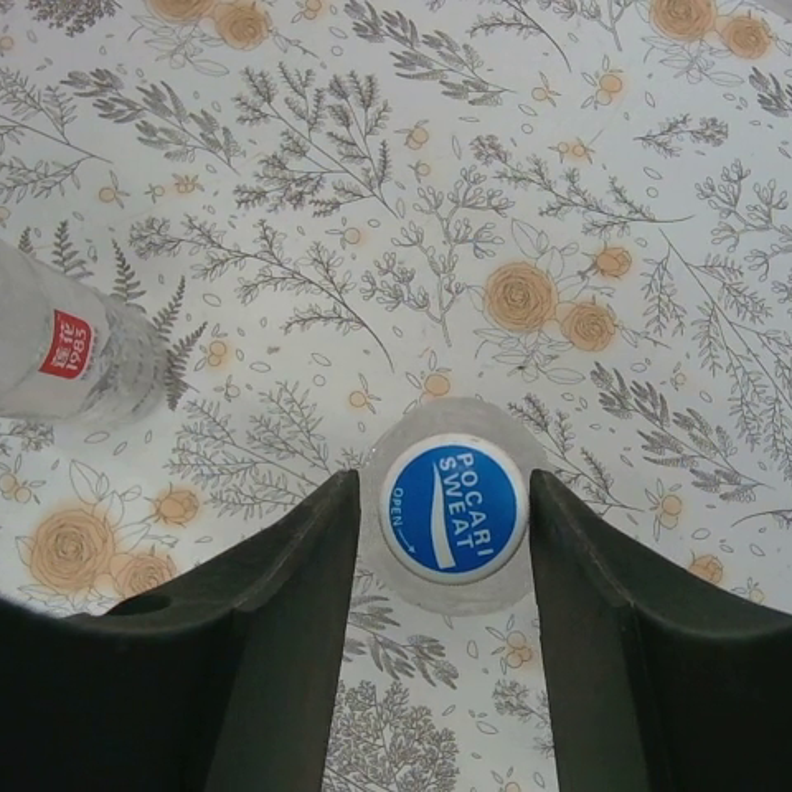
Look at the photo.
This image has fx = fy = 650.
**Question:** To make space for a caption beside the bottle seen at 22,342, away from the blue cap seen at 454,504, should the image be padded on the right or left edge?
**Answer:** left

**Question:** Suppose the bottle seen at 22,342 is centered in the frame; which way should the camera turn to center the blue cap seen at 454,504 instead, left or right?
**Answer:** right

